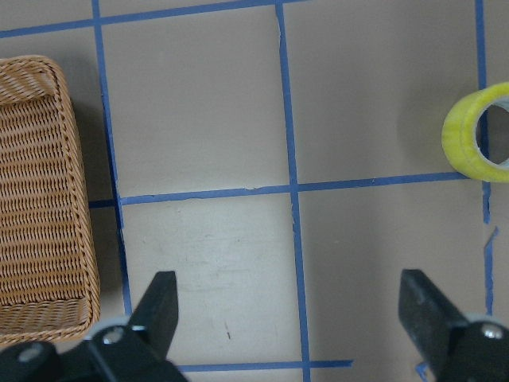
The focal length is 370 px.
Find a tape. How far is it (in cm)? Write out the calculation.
Location: (462, 150)
Endpoints: (475, 92), (475, 178)
Span in the image = 178 - 92 = 86 px
Actual span ≈ 9.8 cm
Depth = focal length * actual span / span in the image = 370 * 9.8 / 86 = 42.2 cm
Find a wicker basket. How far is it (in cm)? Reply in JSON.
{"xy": [48, 267], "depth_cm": 50.2}
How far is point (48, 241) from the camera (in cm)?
49.8
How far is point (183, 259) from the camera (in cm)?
50.1
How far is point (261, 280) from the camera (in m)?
0.495
